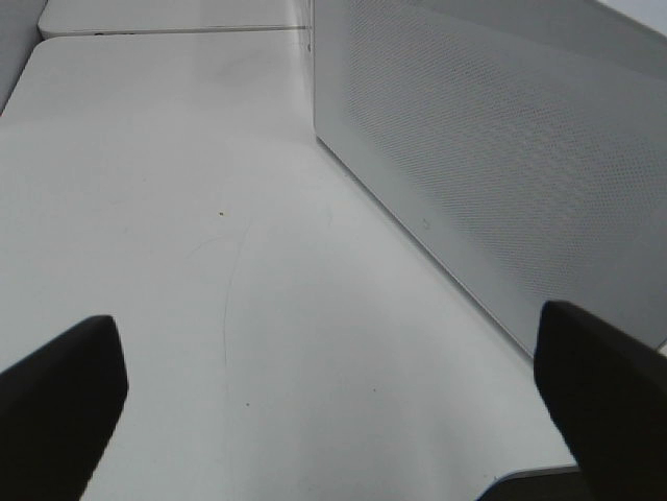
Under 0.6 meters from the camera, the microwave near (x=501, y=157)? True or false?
True.

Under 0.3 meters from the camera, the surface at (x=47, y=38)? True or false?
False.

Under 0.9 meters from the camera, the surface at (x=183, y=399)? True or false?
True.

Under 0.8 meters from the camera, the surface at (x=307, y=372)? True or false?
True.

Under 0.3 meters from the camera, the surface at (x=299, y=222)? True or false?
False.

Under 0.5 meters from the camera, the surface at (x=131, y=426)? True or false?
True.

